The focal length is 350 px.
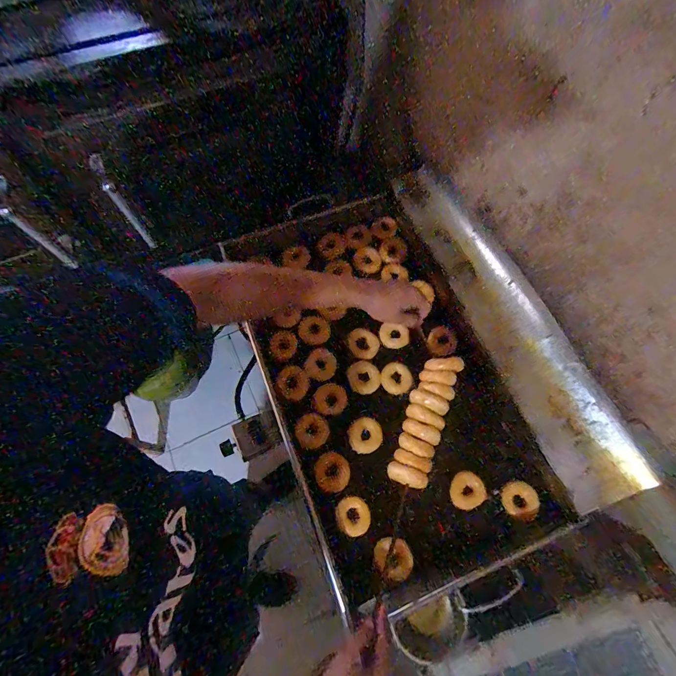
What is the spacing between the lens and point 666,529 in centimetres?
61.8

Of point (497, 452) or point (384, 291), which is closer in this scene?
point (497, 452)

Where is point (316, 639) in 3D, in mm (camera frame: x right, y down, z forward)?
(-34, 485, 563)

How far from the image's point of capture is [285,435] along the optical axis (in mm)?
784

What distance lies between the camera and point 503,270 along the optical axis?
765 mm

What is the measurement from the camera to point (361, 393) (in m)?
0.816

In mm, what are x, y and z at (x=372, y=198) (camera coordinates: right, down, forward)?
(78, -312, 780)

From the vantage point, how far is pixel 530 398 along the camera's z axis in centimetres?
74.3

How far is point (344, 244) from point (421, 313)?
10.00 inches

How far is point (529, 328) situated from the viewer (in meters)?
0.747

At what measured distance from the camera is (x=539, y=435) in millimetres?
732

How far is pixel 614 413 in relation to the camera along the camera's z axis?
67.1 cm

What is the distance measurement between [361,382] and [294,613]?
1.476 feet

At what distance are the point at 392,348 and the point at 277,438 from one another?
391 mm

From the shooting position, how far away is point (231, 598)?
605mm

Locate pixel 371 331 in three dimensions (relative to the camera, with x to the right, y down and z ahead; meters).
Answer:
(0.081, -0.016, 0.859)

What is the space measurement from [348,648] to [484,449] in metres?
0.447

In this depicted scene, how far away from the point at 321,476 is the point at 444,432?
0.292m

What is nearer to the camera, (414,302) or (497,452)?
(497,452)

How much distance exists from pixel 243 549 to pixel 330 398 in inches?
13.45

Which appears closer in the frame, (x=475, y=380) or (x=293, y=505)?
(x=293, y=505)
